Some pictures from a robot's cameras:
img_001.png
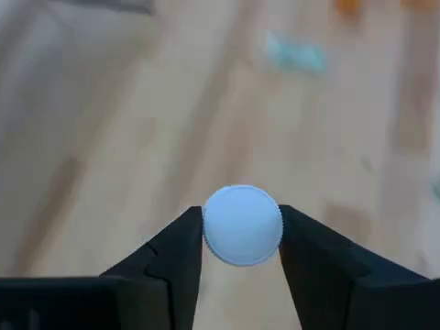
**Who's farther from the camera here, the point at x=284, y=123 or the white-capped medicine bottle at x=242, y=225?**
point at x=284, y=123

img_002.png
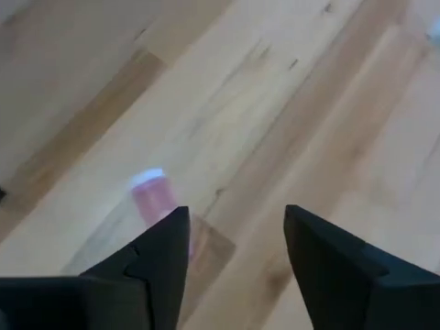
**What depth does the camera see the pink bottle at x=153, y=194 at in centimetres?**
21.5

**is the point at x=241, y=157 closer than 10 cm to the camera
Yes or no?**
no

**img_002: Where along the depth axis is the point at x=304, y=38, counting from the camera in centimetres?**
27.2

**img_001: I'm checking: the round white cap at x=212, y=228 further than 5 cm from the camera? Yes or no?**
yes

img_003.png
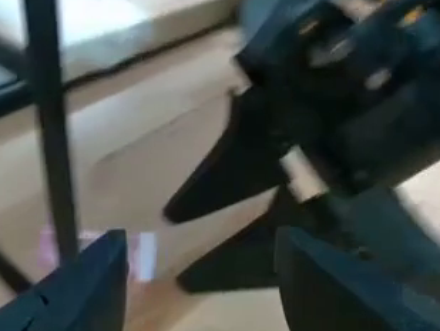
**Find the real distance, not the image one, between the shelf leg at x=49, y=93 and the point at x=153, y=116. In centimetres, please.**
25.7

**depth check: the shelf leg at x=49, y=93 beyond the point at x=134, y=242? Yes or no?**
no

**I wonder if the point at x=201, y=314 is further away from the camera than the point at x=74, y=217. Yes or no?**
yes

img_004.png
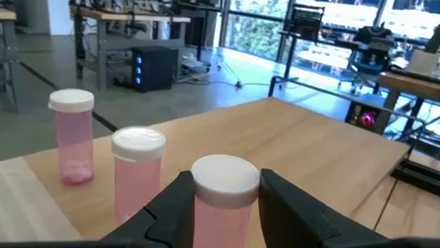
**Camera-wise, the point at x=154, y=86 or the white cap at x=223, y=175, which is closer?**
white cap at x=223, y=175

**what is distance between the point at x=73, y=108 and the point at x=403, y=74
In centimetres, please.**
201.5

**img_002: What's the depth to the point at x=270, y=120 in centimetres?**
24.4

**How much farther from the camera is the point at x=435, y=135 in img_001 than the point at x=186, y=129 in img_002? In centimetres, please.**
9.3

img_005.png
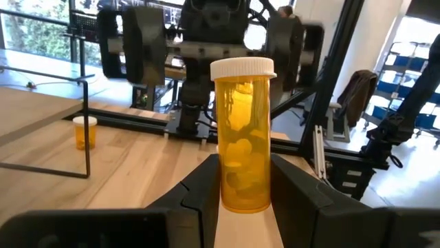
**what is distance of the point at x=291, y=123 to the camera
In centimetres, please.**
303.6

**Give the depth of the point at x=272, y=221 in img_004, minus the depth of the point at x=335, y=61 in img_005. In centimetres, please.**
-49.6

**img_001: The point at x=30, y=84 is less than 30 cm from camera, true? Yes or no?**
no

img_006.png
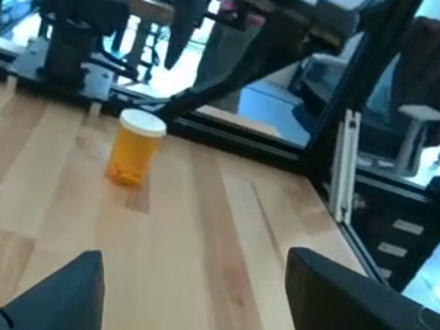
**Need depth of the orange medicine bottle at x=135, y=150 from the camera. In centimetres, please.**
44.3

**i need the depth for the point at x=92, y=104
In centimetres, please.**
58.0

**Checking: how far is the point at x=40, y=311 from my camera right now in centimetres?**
7.0

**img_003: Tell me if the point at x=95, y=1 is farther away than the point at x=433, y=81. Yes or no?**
no

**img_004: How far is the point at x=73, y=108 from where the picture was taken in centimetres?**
16.8

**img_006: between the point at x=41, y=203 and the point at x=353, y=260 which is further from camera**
point at x=353, y=260

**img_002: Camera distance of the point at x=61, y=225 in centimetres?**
20.0

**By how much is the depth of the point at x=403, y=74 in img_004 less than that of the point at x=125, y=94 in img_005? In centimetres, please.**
175.7

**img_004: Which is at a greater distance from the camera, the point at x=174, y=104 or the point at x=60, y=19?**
point at x=60, y=19

